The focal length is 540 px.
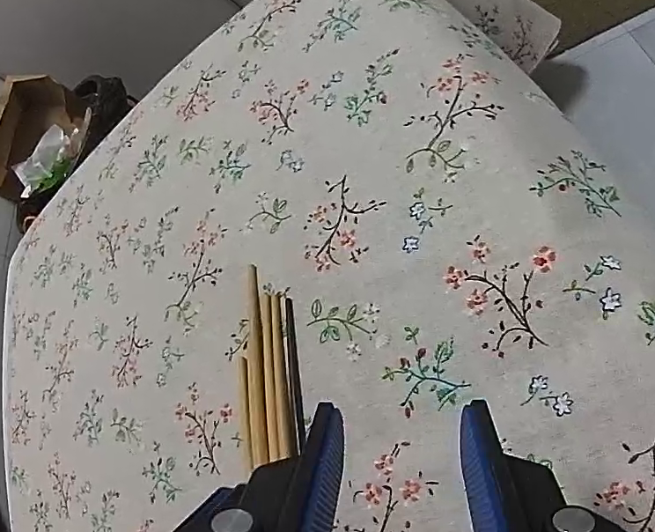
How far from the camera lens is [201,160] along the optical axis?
1.339 feet

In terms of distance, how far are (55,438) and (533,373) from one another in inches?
16.37

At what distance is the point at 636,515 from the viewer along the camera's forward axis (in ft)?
0.525

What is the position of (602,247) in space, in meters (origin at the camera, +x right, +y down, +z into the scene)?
(0.115, -0.008, 0.208)

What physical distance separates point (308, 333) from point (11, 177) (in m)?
0.708

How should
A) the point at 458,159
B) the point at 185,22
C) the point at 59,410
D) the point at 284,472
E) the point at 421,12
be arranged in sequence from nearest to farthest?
1. the point at 284,472
2. the point at 458,159
3. the point at 421,12
4. the point at 59,410
5. the point at 185,22

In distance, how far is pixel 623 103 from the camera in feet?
1.771

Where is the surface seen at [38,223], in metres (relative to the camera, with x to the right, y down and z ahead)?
(-0.356, -0.054, 0.595)

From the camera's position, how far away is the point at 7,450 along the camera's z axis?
0.482 metres

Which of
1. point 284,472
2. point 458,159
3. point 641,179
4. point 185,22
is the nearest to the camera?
point 284,472

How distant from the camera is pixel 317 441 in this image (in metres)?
0.105

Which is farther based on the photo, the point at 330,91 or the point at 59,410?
the point at 59,410

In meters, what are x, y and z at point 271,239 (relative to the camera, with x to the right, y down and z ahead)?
(-0.034, -0.016, 0.331)

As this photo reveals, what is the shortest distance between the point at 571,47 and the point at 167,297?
56.8 centimetres

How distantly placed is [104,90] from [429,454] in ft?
2.240

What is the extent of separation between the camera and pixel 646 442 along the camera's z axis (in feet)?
0.554

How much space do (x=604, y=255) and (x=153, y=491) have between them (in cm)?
30.9

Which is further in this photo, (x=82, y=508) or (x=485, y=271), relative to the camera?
(x=82, y=508)

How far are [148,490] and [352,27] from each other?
13.56 inches

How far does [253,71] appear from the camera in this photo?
0.402 meters

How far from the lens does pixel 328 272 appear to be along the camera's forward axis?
0.296 metres

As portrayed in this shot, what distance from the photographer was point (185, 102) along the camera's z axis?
17.35 inches

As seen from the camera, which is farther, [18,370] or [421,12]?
[18,370]
